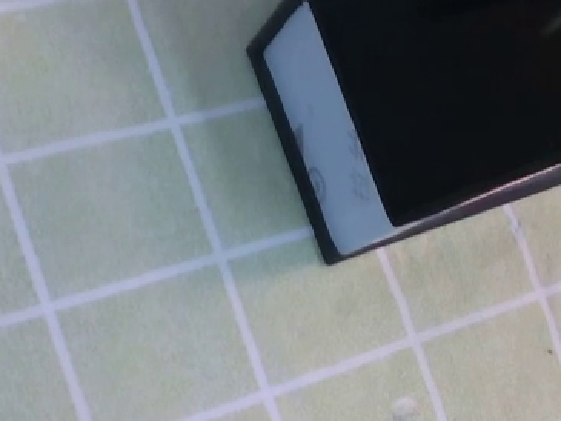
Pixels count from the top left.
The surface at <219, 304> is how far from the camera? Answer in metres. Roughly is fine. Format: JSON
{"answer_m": 0.25}

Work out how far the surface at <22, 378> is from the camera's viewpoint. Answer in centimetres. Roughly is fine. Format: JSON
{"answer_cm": 23}

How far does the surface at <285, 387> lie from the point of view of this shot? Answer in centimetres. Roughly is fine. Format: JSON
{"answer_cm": 25}

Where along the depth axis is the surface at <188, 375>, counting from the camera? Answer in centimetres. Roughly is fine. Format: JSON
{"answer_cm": 24}

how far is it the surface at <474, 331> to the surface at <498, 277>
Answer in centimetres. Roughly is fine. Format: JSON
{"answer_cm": 2}

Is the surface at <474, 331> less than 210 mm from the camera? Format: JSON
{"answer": false}

